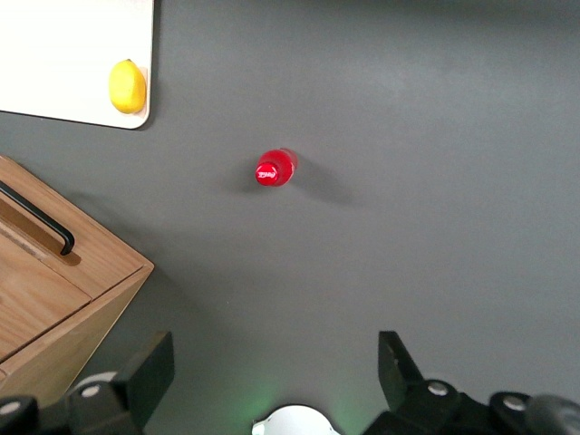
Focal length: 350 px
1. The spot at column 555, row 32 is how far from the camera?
Its depth is about 21.0in.
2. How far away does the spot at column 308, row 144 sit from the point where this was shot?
23.5in.
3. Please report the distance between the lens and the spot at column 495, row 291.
25.0in from the camera.
